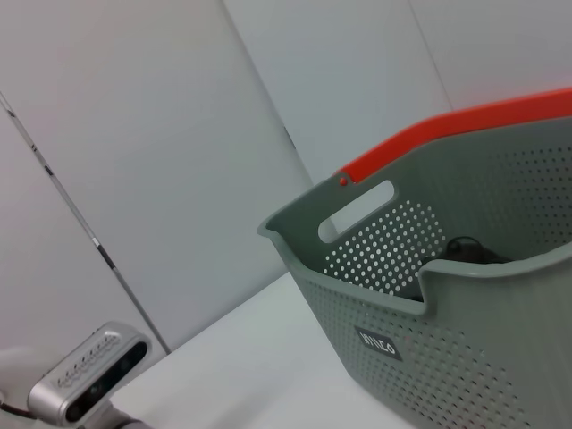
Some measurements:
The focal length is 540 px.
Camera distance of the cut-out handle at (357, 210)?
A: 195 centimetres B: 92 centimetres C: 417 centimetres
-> B: 92 centimetres
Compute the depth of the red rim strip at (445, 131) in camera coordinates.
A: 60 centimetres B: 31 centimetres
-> A: 60 centimetres
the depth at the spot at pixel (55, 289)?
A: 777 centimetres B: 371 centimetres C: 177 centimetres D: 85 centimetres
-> D: 85 centimetres
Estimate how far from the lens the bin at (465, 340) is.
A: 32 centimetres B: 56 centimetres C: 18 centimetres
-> A: 32 centimetres
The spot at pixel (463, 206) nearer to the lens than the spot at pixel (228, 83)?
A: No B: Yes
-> B: Yes
